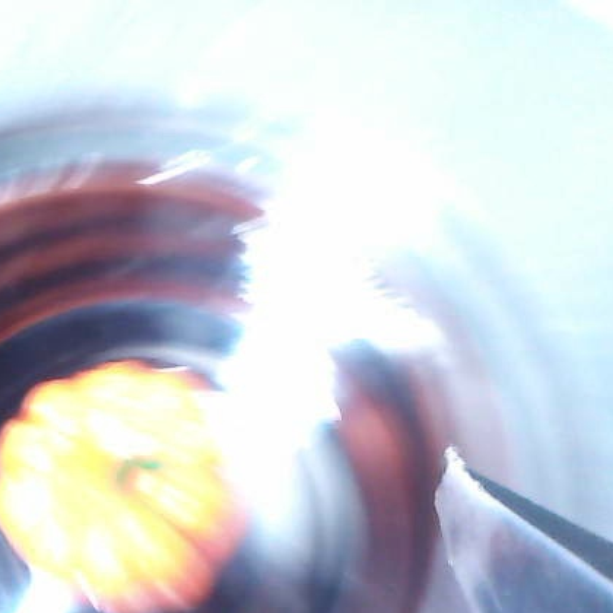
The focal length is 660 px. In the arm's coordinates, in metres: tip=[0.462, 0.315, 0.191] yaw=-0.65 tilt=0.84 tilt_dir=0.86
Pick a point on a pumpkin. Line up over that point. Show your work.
Pumpkin: pixel (113, 499)
Spot straight below the gripper: (187, 549)
Offset right in the image ≈ -0.024 m
Offset up in the image ≈ 0.014 m
Image right, in the arm's axes = (cos(yaw), sin(yaw)) = (cos(-0.65), sin(-0.65)) = (0.796, -0.605)
Image up, in the arm's axes = (-sin(yaw), cos(yaw)) = (0.605, 0.796)
Move = offset right × image right + offset up × image up = -0.024 × (0.796, -0.605) + 0.014 × (0.605, 0.796) = (-0.011, 0.026) m
Goal = tip + move = (0.462, 0.315) + (-0.011, 0.026) = (0.451, 0.341) m
Length of the move = √((-0.011)² + 0.026²) = 0.028 m
Already lined up (within 0.02 m)? 0.028 ≥ 0.02, so no
